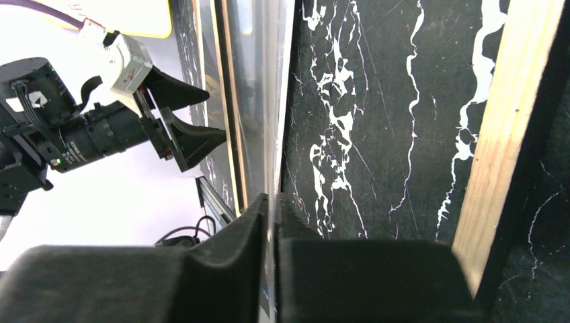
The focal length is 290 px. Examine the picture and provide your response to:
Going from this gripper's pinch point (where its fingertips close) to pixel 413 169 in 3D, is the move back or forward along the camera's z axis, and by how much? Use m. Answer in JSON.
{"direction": "forward", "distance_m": 0.021}

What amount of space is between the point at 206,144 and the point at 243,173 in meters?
0.064

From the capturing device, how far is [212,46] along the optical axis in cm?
43.7

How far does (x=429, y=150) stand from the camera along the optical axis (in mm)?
158

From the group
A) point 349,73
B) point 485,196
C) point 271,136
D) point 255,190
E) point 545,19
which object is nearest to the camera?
point 545,19

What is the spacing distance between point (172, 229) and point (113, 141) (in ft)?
1.927

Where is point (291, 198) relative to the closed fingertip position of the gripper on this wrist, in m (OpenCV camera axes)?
(0.015, 0.021, 0.178)

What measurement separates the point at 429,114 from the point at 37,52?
79.1 cm

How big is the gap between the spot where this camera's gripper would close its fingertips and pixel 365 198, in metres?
0.093

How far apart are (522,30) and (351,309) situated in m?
0.119

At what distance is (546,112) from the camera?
0.351 feet

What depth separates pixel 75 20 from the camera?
0.274 meters

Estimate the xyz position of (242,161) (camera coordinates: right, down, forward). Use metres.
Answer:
(-0.058, -0.004, 0.401)

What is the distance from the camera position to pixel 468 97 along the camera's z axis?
13.4cm

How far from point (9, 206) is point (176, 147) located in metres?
0.187

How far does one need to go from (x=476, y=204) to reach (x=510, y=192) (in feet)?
0.044

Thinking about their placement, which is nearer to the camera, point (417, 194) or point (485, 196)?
point (485, 196)

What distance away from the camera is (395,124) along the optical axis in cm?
17.4

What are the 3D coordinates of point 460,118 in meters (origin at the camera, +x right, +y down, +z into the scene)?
(0.084, -0.022, 0.139)

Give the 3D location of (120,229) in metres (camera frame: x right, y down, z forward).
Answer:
(-0.454, 0.180, 0.797)

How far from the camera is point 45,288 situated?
0.030m

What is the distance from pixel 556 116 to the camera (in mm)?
107

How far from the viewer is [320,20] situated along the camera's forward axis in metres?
0.213

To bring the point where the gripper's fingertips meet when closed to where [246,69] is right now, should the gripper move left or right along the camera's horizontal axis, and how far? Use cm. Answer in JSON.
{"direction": "left", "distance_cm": 3.7}

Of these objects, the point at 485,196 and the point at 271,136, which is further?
the point at 271,136

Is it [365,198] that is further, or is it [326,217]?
[326,217]

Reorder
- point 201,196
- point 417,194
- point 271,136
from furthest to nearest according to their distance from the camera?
1. point 201,196
2. point 271,136
3. point 417,194
